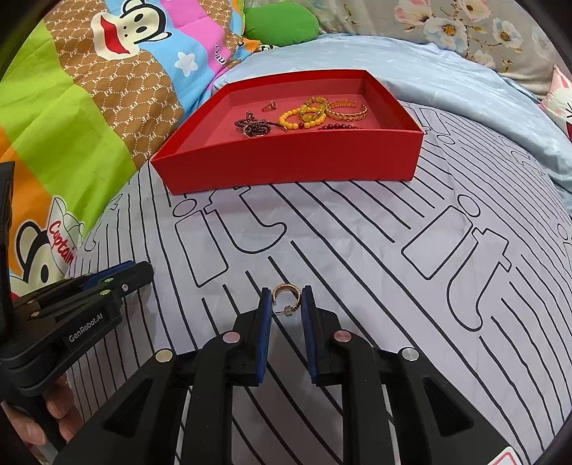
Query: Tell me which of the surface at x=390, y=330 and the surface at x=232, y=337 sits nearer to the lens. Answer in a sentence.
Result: Of the surface at x=390, y=330 and the surface at x=232, y=337, the one in front from the camera's view is the surface at x=232, y=337.
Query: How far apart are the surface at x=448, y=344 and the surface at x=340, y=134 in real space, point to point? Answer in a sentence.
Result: From the surface at x=448, y=344 to the surface at x=340, y=134 it is 15.7cm.
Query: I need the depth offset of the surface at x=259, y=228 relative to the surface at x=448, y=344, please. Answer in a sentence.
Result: From the camera, the surface at x=259, y=228 is more distant than the surface at x=448, y=344 by 7.2cm.
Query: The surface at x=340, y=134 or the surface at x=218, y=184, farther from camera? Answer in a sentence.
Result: Of the two, the surface at x=340, y=134 and the surface at x=218, y=184, the farther is the surface at x=218, y=184.
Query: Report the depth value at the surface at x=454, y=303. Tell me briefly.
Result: The surface at x=454, y=303 sits 10.8cm from the camera.
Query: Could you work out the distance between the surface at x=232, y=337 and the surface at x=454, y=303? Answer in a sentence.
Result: The distance separating the surface at x=232, y=337 and the surface at x=454, y=303 is roughly 13.2cm.
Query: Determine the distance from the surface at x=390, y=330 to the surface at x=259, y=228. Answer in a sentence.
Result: Taking depth into account, the surface at x=390, y=330 and the surface at x=259, y=228 are 11.6cm apart.
